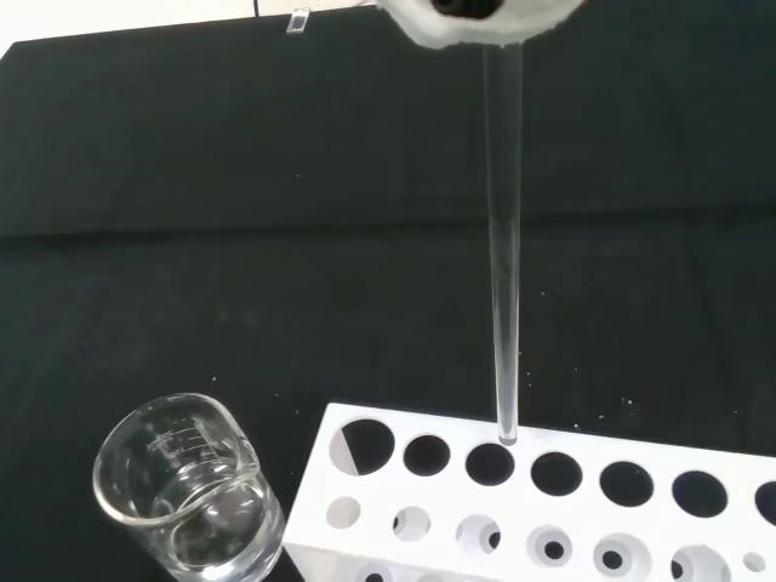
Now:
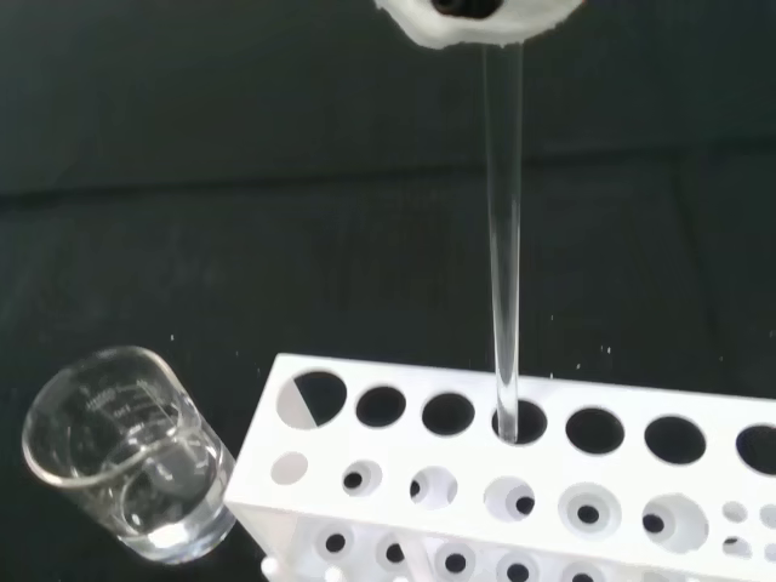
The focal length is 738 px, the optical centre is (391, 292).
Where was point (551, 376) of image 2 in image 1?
[578, 428]
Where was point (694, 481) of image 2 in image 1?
[717, 533]
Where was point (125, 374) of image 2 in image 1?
[185, 416]
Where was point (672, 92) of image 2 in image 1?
[684, 158]
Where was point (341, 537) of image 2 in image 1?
[379, 576]
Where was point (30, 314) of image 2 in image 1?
[77, 353]
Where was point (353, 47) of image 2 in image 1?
[381, 105]
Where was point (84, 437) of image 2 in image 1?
[141, 471]
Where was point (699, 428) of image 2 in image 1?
[721, 483]
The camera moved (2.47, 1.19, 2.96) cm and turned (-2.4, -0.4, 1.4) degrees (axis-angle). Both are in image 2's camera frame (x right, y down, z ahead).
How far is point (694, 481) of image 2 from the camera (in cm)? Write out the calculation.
In image 1: (717, 533)
Lens distortion: small
Corrected for the turn = (717, 533) rotated by (2.4, 0.4, -1.4) degrees = (724, 492)
Parallax in x = 724 - 694 = 30 px
Pixels from centre = 724 - 391 = 333 px
Depth = (focal length × move right - pixels from centre × move ahead) / parallax = (738 × 2.47 - 333 × 2.96) / 30 = (1822.86 - 985.68) / 30 = 837.18 / 30 = 27.9 cm
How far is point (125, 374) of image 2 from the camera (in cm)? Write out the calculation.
In image 1: (185, 416)
Lens distortion: small
Corrected for the turn = (185, 416) rotated by (2.4, 0.4, -1.4) degrees = (194, 389)
Parallax in x = 194 - 125 = 69 px
Pixels from centre = 194 - 391 = -197 px
Depth = (focal length × move right - pixels from centre × move ahead) / parallax = (738 × 2.47 - (-197) × 2.96) / 69 = (1822.86 - (-583.12)) / 69 = 2405.98 / 69 = 34.9 cm
